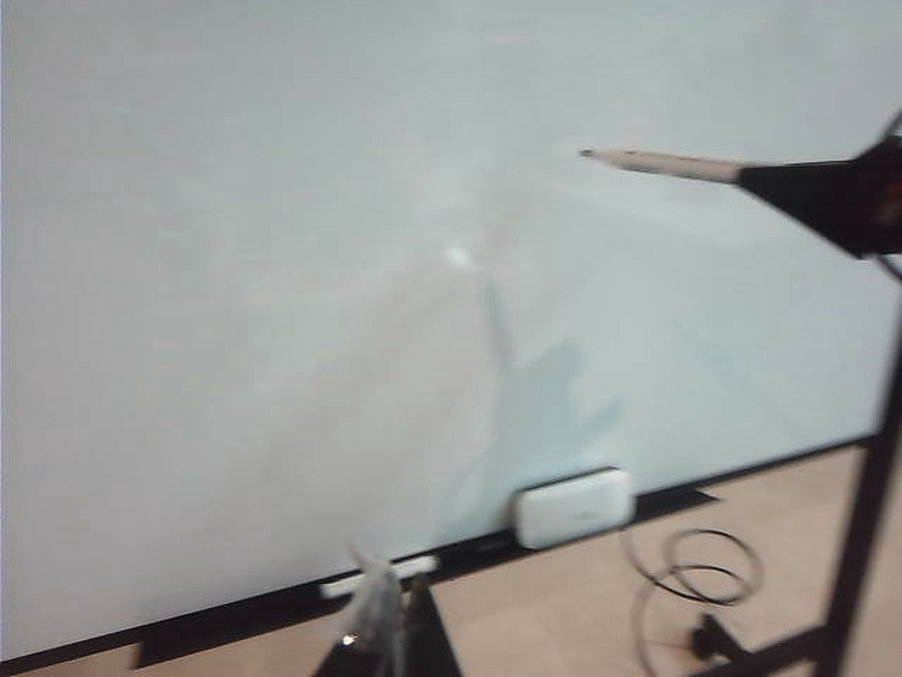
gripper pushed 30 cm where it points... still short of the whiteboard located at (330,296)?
yes
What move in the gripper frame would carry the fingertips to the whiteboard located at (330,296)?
10.1 cm to the left; 13.8 cm down; 39.8 cm forward
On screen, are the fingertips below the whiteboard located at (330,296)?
yes
